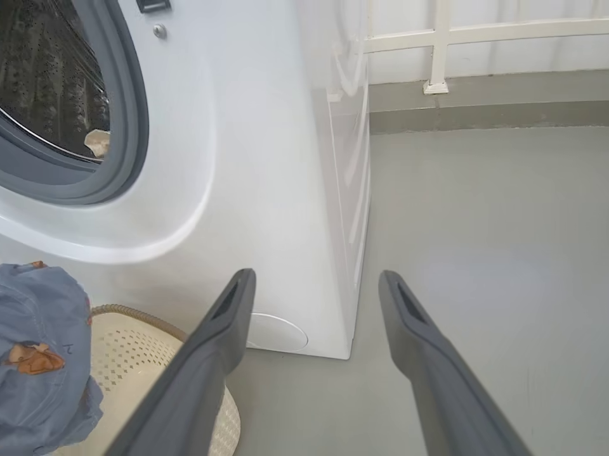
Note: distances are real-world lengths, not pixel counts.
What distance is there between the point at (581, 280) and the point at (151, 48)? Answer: About 64.9 cm.
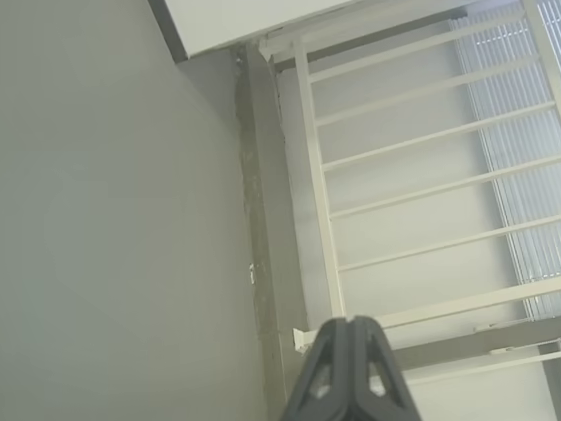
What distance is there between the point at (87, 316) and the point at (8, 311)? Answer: About 14.2 cm.
